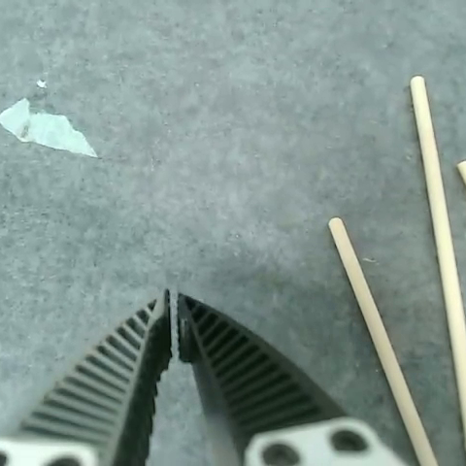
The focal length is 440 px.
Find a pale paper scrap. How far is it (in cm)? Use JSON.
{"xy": [44, 127], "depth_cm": 16.3}
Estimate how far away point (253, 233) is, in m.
0.161
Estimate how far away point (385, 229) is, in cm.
16.2
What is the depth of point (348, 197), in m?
0.164
